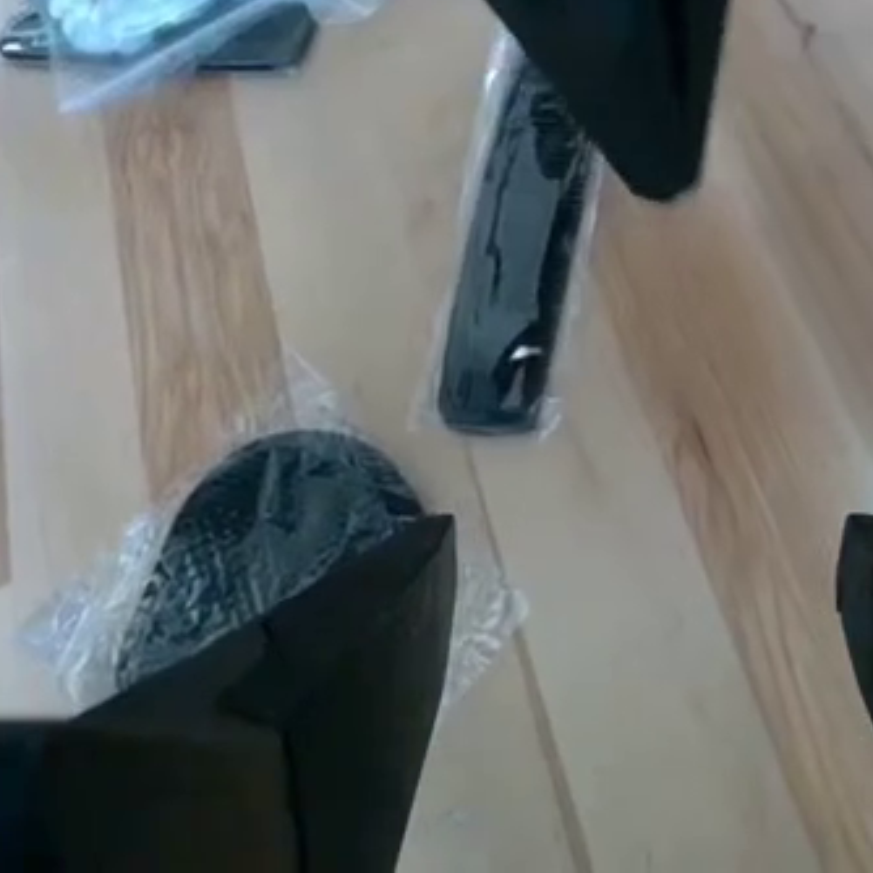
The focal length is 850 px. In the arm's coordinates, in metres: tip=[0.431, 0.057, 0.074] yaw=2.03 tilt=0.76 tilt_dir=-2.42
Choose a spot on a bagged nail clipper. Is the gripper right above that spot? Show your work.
Bagged nail clipper: pixel (534, 163)
Going straight down, the gripper lands at: (707, 625)
Error right in the picture ≈ -0.036 m
Error up in the picture ≈ 0.116 m
Picture right, in the arm's axes = (cos(yaw), sin(yaw)) = (cos(2.03), sin(2.03)) = (-0.443, 0.896)
Picture up, in the arm's axes = (-sin(yaw), cos(yaw)) = (-0.896, -0.443)
Move = error right × picture right + error up × picture up = -0.036 × (-0.443, 0.896) + 0.116 × (-0.896, -0.443) = (-0.088, -0.084) m
Goal = tip + move = (0.431, 0.057) + (-0.088, -0.084) = (0.343, -0.027) m
Distance to move = √((-0.088)² + (-0.084)²) = 0.122 m
Lined up (within 0.02 m)? 0.122 ≥ 0.02, so no
